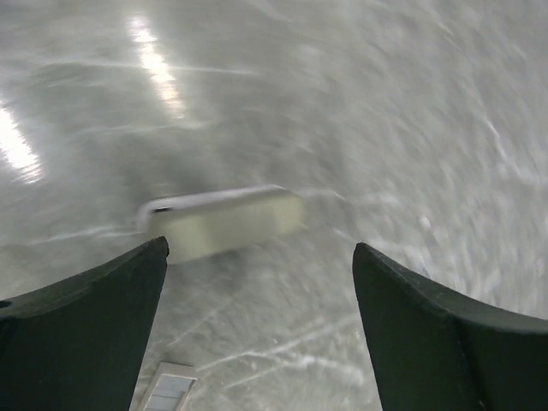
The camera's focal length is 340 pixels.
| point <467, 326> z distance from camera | 2.5 in |
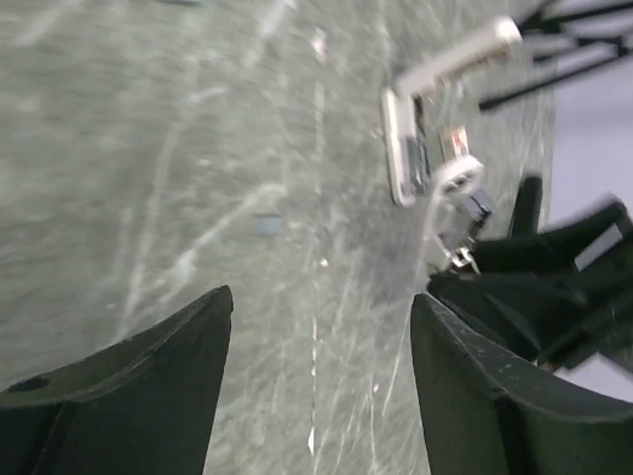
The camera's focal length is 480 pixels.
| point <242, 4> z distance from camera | 11.7 in |
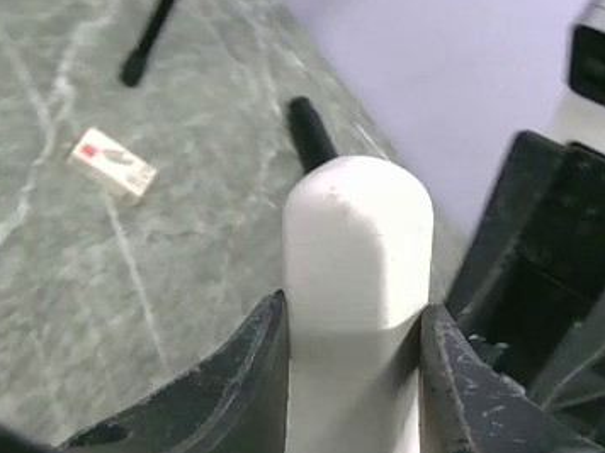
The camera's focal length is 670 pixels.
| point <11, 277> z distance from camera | 15.9 in |
